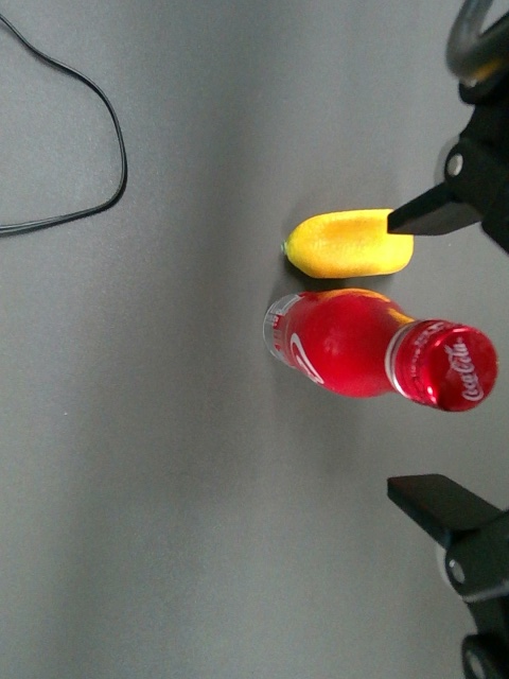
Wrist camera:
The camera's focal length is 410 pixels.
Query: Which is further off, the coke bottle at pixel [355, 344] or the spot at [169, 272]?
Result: The spot at [169, 272]
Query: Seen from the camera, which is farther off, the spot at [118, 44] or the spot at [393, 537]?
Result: The spot at [393, 537]
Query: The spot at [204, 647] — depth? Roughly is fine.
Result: Approx. 0.30 m
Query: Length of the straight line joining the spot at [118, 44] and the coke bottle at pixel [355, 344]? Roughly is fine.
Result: Approx. 0.26 m
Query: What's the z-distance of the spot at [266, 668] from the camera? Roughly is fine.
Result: Approx. 0.31 m
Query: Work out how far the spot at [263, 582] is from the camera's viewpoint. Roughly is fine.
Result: Approx. 0.31 m
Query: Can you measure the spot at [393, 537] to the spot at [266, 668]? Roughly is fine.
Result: Approx. 0.14 m
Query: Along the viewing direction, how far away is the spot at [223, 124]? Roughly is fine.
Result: Approx. 0.28 m
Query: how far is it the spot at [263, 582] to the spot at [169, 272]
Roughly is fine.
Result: Approx. 0.24 m
